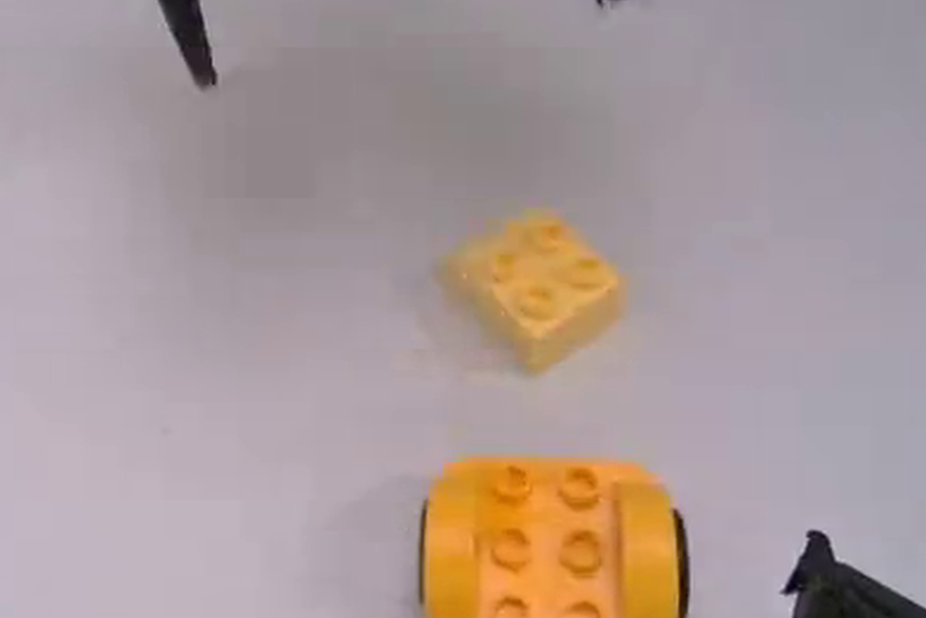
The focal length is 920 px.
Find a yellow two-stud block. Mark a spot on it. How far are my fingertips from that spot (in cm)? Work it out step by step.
Where the fingertips would meet: at (340, 616), depth ≈ 9.5 cm
Yellow two-stud block: at (533, 279), depth ≈ 26.4 cm
Forward = object depth − fingertip depth = 26.4 − 9.5 = 16.9 cm
Right of the fingertips ≈ 5.6 cm
Down from the fingertips ≈ -3.5 cm
Straight-line distance = √(forward² + right² + down²) = √(16.9² + 5.6² + (-3.5)²) = 18.1 cm
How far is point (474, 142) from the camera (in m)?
0.326
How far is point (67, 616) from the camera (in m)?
0.247
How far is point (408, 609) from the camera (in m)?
0.233
